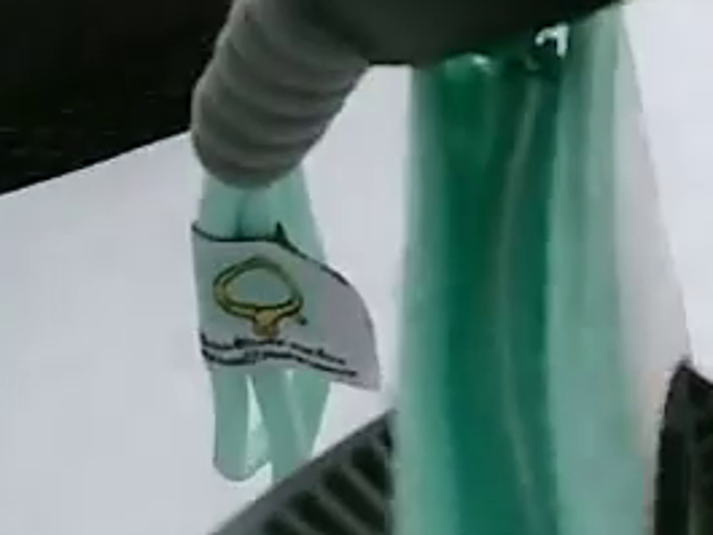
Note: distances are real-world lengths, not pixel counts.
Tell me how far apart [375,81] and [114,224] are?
0.123m

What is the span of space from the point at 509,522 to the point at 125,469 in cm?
30.9

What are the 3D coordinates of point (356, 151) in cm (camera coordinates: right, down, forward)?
(0.0, -4.6, 49.2)

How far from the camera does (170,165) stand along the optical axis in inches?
20.14

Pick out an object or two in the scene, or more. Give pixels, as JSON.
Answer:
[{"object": "white label", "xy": [281, 307]}]

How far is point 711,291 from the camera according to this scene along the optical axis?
1.293 ft

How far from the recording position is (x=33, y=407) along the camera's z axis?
1.385 feet

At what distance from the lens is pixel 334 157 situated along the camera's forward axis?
49.2 cm

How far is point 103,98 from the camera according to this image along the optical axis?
2.597 ft

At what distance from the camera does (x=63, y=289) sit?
466 millimetres

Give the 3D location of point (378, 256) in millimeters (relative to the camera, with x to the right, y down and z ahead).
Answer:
(8, -4, 439)

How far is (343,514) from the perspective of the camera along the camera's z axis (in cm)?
10.9

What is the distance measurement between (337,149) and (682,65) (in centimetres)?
14.9

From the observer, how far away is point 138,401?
1.356 feet
